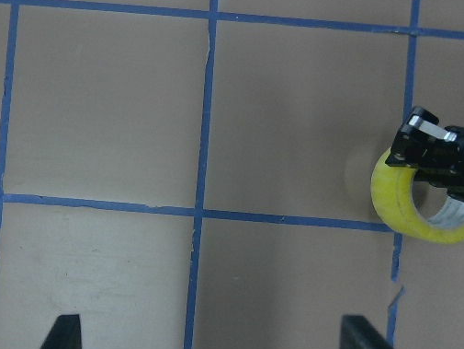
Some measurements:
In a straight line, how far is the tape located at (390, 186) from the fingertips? About 35.7 cm from the tape located at (390, 186).
